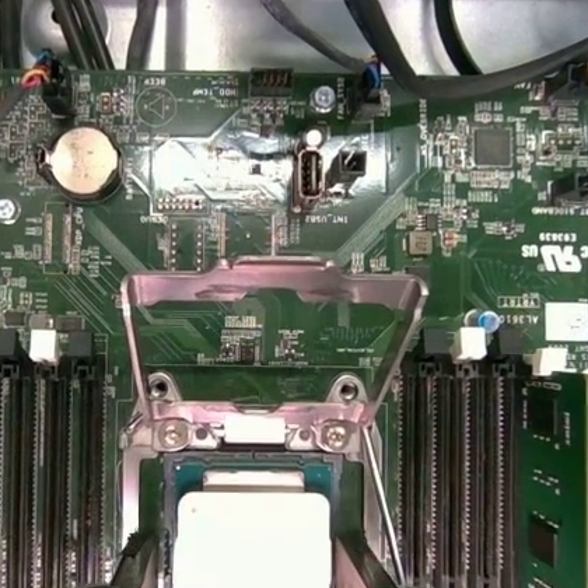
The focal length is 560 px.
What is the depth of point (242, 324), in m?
0.166
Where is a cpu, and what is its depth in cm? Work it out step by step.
Location: (252, 569)
Opposite edges: (172, 559), (332, 559)
Apparent size = 332 - 172 = 160 px
Real size ≈ 4.4 cm
Depth = focal length * real size / apparent size = 560 * 4.4 / 160 = 15.4 cm
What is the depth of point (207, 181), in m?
0.168
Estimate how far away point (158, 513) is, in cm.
16.2
